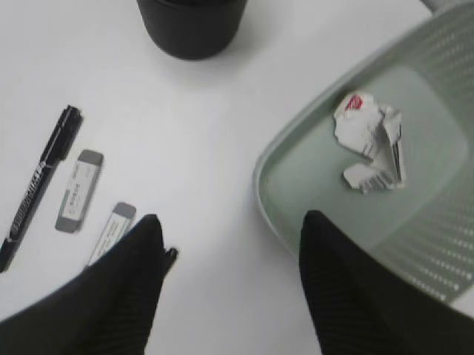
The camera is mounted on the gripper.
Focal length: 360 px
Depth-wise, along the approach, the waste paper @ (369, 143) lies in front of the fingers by 18.0 centimetres.
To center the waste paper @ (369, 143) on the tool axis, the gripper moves 11.5 centimetres to the right and 3.6 centimetres down.
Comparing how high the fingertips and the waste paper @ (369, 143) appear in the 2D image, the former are lower.
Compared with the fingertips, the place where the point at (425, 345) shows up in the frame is lower.
